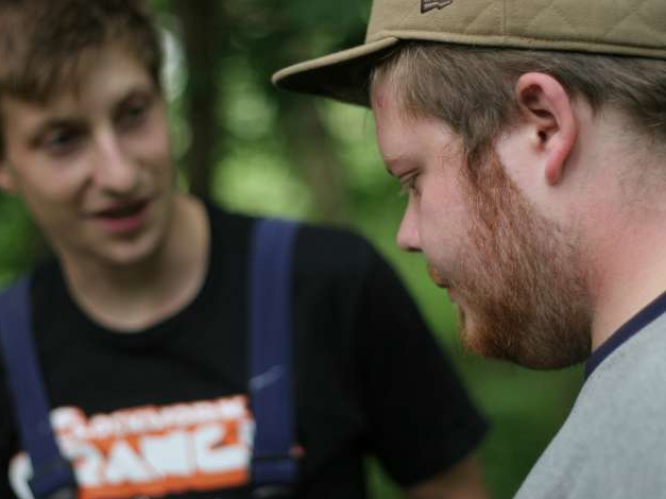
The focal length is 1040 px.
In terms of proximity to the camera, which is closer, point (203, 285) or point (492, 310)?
point (492, 310)

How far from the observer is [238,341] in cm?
249

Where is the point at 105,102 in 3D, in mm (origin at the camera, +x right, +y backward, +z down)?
(-557, -2549, -361)

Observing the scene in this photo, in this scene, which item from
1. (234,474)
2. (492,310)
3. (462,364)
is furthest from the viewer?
(462,364)

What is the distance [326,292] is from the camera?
2492 millimetres

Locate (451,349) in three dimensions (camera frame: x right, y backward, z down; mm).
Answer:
(1029, -9051, 868)

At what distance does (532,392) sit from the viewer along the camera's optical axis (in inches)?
281

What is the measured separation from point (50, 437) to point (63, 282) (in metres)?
0.42

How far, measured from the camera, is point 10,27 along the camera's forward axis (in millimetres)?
2613

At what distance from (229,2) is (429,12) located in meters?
3.61

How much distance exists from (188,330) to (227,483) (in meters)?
0.38

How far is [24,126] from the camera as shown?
2600mm

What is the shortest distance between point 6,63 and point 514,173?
1503 mm

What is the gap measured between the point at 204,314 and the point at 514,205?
1156 millimetres

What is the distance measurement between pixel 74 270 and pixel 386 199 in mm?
5581

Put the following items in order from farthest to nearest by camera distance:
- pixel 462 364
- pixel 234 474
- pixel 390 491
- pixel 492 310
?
pixel 462 364, pixel 390 491, pixel 234 474, pixel 492 310

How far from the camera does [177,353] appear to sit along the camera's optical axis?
2.52 metres

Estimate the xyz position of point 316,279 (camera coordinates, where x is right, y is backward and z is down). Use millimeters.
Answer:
(-41, -2496, 72)

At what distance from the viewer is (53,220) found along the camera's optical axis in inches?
104

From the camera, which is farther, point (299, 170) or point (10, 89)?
point (299, 170)

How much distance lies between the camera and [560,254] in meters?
1.53

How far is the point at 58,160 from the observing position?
2590 mm

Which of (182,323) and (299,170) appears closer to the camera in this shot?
(182,323)
